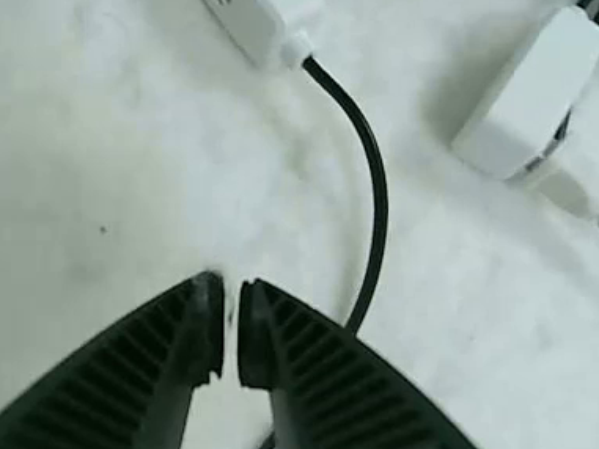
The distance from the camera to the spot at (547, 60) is 21 centimetres.
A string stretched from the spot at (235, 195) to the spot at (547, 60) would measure 10 centimetres.
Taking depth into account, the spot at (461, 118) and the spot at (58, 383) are 17 centimetres apart.
